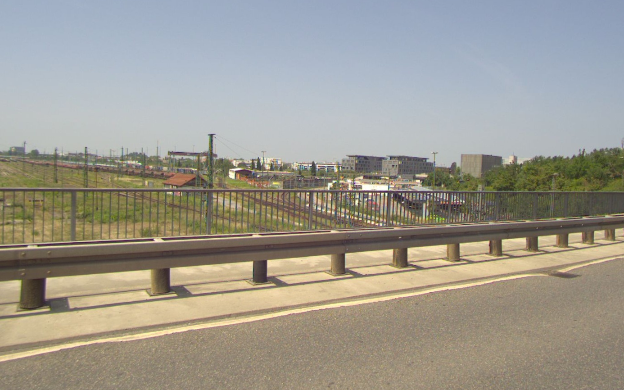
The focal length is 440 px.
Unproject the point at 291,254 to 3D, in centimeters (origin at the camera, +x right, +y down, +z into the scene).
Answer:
(-27, 75, 590)

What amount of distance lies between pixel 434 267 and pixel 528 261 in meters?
2.25

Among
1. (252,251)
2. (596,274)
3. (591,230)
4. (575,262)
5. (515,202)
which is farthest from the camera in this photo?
(515,202)

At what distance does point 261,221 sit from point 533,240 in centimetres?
6938

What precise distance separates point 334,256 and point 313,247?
0.66 metres

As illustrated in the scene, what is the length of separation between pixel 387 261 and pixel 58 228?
205ft

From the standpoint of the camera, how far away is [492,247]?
898cm

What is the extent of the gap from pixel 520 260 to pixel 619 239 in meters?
5.22

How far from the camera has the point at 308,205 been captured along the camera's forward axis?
961 centimetres

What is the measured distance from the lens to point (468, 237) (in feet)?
26.6

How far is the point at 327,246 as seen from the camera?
6177mm

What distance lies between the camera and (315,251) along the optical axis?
612 centimetres

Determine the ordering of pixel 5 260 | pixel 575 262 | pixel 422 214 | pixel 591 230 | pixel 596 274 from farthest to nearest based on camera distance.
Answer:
pixel 5 260 → pixel 591 230 → pixel 422 214 → pixel 575 262 → pixel 596 274

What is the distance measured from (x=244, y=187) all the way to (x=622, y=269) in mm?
7112

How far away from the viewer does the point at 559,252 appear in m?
9.56

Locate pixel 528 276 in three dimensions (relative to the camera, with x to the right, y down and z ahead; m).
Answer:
(3.46, 1.25, 7.43)

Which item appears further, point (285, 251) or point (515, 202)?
point (515, 202)

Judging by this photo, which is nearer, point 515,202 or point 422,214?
point 422,214

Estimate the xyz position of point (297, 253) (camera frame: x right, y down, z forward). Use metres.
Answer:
(-0.19, 0.74, 5.92)

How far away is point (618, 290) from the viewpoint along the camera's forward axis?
22.3ft

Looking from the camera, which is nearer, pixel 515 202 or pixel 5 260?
pixel 515 202

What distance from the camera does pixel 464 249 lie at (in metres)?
9.15

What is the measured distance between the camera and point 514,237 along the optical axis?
1088 cm
